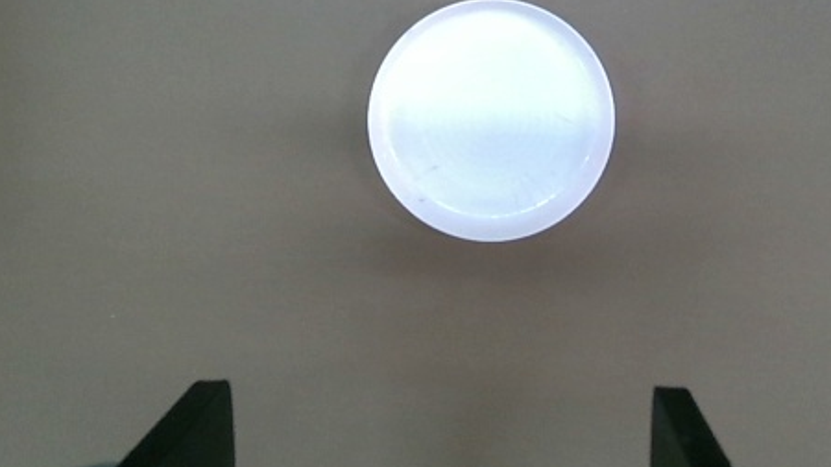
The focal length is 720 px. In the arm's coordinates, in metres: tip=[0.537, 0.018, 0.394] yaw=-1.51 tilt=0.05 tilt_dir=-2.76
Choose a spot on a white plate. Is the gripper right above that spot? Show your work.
White plate: pixel (492, 119)
Spot straight below the gripper: (468, 136)
Error right in the picture: about 0.019 m
Error up in the picture: about 0.013 m
Picture right, in the arm's axes = (cos(yaw), sin(yaw)) = (cos(-1.51), sin(-1.51)) = (0.061, -0.998)
Picture up, in the arm's axes = (-sin(yaw), cos(yaw)) = (0.998, 0.061)
Move = error right * picture right + error up * picture up = 0.019 * (0.061, -0.998) + 0.013 * (0.998, 0.061) = (0.014, -0.018) m
New position = tip + move = (0.537, 0.018) + (0.014, -0.018) = (0.551, 0.000) m
Distance to move = sqrt(0.014^2 + (-0.018)^2) = 0.023 m
Lined up (within 0.02 m)? 0.023 >= 0.02, so no
